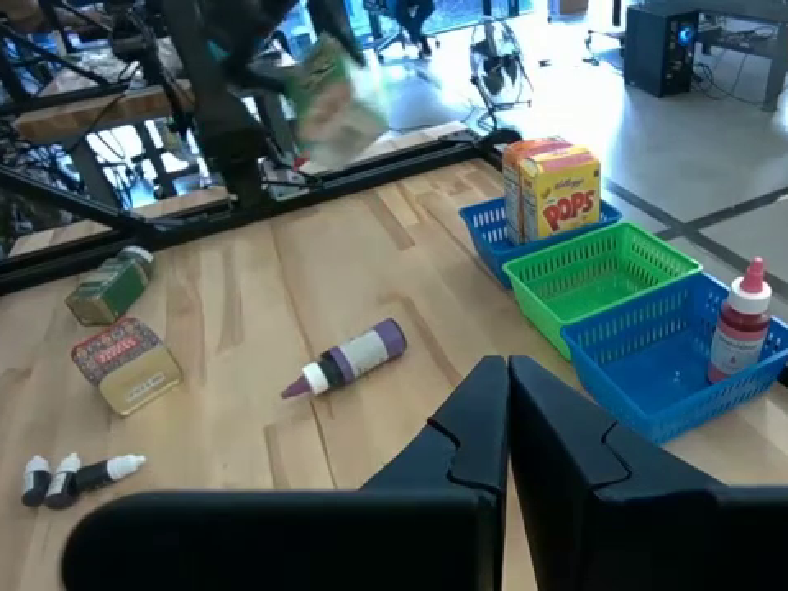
Depth to the red cap, please. No need to be exact. Answer: 0.38 m
How wide does the hand have to open to take the yellow-red box? No need to be exact. Answer: 0.08 m
Measure the red cap located at (754, 276) to the yellow-red box located at (554, 191), straight line. No need to be exact. Answer: 0.21 m
